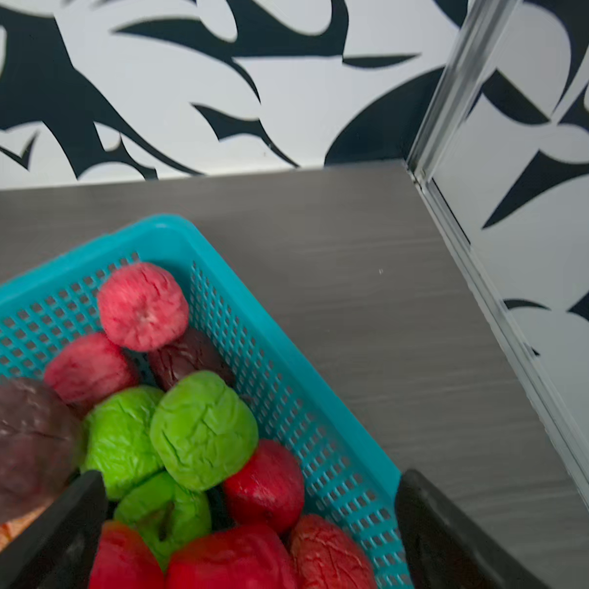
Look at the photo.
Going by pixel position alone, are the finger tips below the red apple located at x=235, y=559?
no

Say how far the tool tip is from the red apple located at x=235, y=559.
4.2 inches

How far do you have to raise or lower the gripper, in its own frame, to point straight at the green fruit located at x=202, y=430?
down 2.7 inches

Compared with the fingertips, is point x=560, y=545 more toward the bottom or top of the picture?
bottom

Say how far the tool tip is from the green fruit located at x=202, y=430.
4.4 inches

